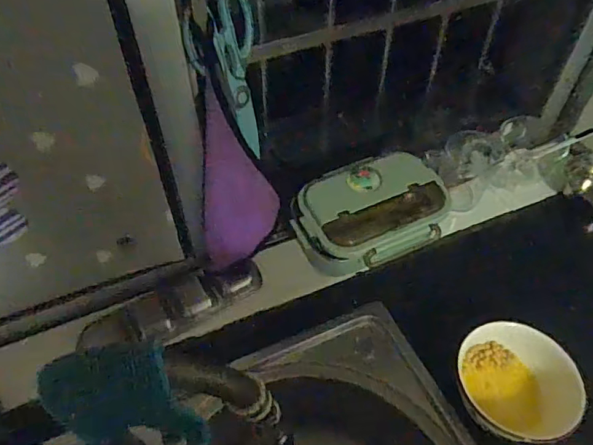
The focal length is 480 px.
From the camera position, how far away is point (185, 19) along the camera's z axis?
1.500 feet

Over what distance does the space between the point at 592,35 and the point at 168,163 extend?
71.4 centimetres

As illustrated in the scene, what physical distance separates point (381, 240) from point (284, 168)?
8.40 inches

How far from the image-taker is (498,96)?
2.972ft

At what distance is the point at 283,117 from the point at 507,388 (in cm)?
49.1

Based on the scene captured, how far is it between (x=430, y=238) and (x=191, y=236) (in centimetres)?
34.0

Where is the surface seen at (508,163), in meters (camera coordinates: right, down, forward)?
(0.358, -0.100, 0.824)

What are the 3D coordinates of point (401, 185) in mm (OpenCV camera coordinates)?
(157, -56, 723)

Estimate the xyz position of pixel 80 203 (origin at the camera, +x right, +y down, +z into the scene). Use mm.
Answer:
(-250, -22, 548)

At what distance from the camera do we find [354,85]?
31.15 inches

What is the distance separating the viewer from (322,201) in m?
0.705

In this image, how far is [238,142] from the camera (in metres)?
0.553

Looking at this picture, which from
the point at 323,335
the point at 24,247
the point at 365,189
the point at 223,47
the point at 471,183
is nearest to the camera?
the point at 223,47

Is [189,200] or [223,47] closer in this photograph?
[223,47]

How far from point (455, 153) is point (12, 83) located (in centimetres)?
63.6

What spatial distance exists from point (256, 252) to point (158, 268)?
139 mm

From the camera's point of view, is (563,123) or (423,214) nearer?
(423,214)

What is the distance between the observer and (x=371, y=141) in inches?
33.71

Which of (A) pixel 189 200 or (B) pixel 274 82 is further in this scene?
(B) pixel 274 82

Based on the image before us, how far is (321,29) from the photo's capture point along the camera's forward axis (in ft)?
2.350

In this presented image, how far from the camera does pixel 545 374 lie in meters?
0.580

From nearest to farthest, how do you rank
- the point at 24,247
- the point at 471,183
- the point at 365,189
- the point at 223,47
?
the point at 223,47 → the point at 24,247 → the point at 365,189 → the point at 471,183

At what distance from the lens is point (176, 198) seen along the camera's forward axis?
61.0 cm
